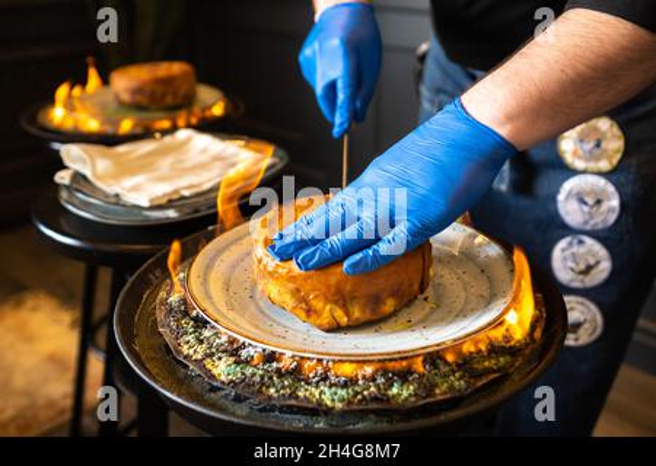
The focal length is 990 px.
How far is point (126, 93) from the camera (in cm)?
150.3
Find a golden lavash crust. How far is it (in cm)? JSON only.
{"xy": [333, 281], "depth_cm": 81.9}
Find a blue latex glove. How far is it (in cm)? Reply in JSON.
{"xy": [424, 181], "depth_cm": 86.1}
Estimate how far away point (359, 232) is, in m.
0.834
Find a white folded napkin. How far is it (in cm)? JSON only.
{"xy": [158, 165], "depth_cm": 121.4}
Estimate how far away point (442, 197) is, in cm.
85.2
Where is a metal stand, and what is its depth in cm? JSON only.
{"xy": [83, 347], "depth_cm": 141.5}
